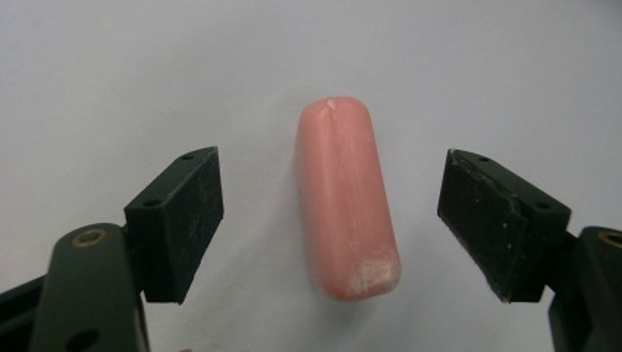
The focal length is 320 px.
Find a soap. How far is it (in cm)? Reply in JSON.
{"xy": [355, 266], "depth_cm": 10.9}
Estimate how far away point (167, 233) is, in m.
0.072
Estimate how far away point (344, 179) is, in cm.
11.9
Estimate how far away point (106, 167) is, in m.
0.164
